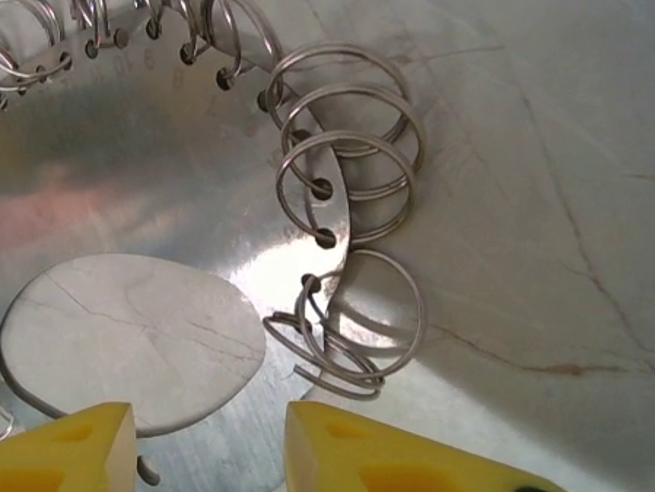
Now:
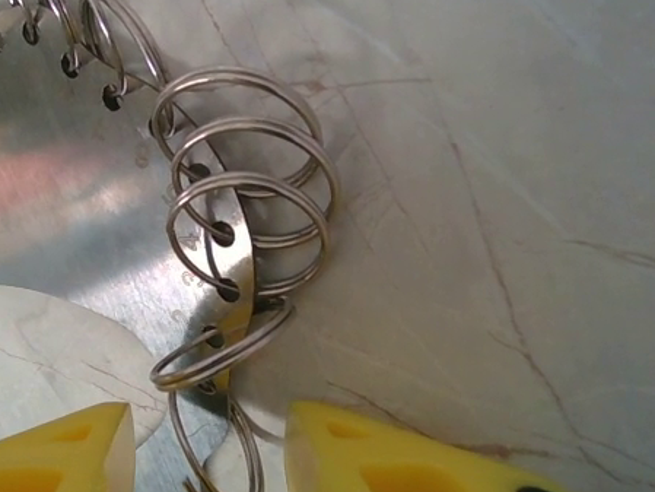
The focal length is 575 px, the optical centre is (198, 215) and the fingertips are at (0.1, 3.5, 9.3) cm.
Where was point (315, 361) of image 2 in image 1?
[403, 299]
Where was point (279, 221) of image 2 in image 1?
[370, 177]
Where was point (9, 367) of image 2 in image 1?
[114, 331]
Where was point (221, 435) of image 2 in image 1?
[317, 373]
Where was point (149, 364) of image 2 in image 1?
[248, 317]
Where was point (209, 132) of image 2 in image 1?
[312, 98]
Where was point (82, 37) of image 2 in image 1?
[200, 29]
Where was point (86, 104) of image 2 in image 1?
[201, 86]
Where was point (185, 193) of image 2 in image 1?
[289, 154]
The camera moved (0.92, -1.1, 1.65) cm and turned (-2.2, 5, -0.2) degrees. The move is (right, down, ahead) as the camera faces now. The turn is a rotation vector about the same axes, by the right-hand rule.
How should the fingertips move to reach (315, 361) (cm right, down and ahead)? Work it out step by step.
Match in image 1: (403, 299)
Lens distortion: small
Corrected for the turn = (403, 299) rotated by (2.2, -5, 0.2) degrees = (347, 275)
Disparity in y = 275 - 361 = -86 px
Pixels from centre = 275 - 215 = 60 px
Depth = (focal length * move down - pixels from centre * move ahead) / disparity = (575 * (-1.1) - 60 * 1.65) / (-86) = (-632.5 - 99) / (-86) = -731.5 / (-86) = 8.5 cm
Right of the camera = (x - centre x) * depth / focal length = (315 - 198) * 8.5 / 575 = 1.7 cm
Down from the camera = (y - centre y) * depth / focal length = (361 - 215) * 8.5 / 575 = 2.2 cm
From the fingertips = (right, down, depth) - fingertips = (1.7, 2.2, 8.5) - (0.1, 3.5, 9.3) = (1.6, -1.3, -0.8) cm
Would the fingertips close on that exact spot? maybe
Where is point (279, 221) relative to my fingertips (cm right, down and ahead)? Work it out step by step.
Match in image 1: (370, 177)
Lens distortion: small
Corrected for the turn = (370, 177) rotated by (2.2, -5, 0.2) degrees = (317, 156)
Disparity in y = 156 - 221 = -65 px
Pixels from centre = 156 - 215 = -59 px
Depth = (focal length * move down - pixels from centre * move ahead) / disparity = (575 * (-1.1) - (-59) * 1.65) / (-65) = (-632.5 - (-97.35)) / (-65) = -535.15 / (-65) = 8.2 cm
Right of the camera = (x - centre x) * depth / focal length = (279 - 198) * 8.2 / 575 = 1.2 cm
Down from the camera = (y - centre y) * depth / focal length = (221 - 215) * 8.2 / 575 = 0.1 cm
From the fingertips = (right, down, depth) - fingertips = (1.2, 0.1, 8.2) - (0.1, 3.5, 9.3) = (1.1, -3.4, -1.1) cm
Would the fingertips close on that exact spot? no
